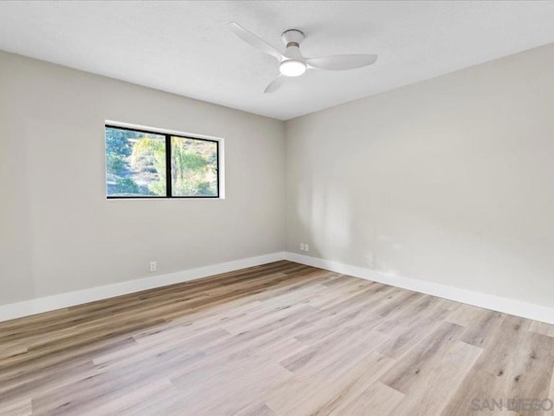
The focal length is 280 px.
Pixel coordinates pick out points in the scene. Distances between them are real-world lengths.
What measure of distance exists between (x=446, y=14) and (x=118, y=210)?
12.2 feet

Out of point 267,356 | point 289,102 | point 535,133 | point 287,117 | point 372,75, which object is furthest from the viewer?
point 287,117

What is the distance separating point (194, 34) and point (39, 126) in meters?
1.87

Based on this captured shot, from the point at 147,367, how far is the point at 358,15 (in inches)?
118

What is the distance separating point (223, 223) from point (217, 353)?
2.38 metres

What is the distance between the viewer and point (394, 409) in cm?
155

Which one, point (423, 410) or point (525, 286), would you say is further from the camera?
point (525, 286)

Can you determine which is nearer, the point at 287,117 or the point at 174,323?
the point at 174,323

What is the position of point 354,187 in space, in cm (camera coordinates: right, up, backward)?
(114, 30, -406)

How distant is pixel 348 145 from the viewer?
4.13 metres

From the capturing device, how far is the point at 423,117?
3324 millimetres

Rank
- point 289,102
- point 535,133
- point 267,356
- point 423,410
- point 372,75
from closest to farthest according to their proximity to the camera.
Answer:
point 423,410, point 267,356, point 535,133, point 372,75, point 289,102

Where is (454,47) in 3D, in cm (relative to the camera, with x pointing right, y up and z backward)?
(163, 148, -255)

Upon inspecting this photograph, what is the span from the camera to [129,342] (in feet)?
7.68

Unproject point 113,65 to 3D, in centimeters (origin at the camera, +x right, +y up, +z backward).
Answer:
(-168, 147, -295)

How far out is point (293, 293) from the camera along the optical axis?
3400mm

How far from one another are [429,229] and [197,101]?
11.4ft

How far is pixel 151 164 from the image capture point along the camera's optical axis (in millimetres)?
3746

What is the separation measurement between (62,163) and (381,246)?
3.86 metres

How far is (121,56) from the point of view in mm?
2763

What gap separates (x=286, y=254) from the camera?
516cm

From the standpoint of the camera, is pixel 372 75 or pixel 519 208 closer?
pixel 519 208

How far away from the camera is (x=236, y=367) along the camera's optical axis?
197 cm
